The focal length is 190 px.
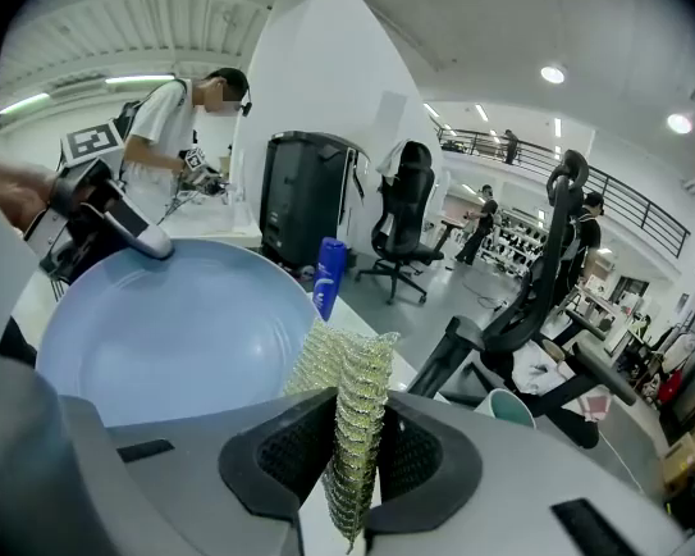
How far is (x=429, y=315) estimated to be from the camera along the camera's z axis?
151.3 centimetres

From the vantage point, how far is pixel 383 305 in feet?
4.861

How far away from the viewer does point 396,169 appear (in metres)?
1.167

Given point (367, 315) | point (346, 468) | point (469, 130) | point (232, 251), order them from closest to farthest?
point (346, 468) < point (232, 251) < point (367, 315) < point (469, 130)

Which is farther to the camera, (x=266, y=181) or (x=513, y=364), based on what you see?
(x=266, y=181)

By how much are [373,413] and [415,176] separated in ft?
4.490

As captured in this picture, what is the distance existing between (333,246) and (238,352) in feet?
0.758

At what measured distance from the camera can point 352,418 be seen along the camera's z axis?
0.241ft

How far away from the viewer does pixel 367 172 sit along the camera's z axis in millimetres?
1473

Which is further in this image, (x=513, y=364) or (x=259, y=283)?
(x=513, y=364)

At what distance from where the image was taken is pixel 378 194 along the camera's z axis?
210.9cm

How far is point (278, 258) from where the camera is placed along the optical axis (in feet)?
4.756

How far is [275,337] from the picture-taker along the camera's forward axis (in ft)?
0.645

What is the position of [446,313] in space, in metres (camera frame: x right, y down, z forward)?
(0.892, 0.308, 1.609)

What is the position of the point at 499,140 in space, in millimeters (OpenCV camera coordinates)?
(4302, -4089, 4076)

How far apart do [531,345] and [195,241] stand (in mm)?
801

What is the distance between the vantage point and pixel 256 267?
7.88 inches

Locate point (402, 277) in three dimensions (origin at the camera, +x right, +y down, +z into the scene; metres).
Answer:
(0.493, -0.010, 1.695)

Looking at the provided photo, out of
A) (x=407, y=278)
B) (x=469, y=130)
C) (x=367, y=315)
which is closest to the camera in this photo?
(x=367, y=315)

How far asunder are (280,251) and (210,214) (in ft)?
1.891

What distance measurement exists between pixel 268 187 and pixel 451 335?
1.611 metres

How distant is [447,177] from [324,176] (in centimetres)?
308.8
